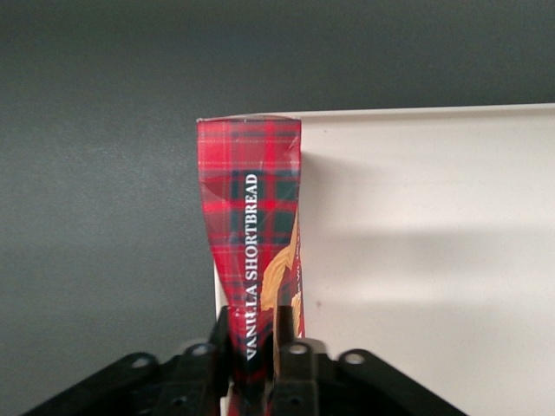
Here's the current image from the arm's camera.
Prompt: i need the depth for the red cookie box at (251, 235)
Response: The depth is 12.9 cm.

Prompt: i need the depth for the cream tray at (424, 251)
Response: The depth is 23.1 cm.

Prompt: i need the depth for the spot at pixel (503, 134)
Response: The depth is 22.9 cm.

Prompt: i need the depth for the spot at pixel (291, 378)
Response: The depth is 9.5 cm.

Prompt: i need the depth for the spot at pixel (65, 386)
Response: The depth is 23.8 cm.

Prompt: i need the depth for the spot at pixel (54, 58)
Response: The depth is 23.0 cm.

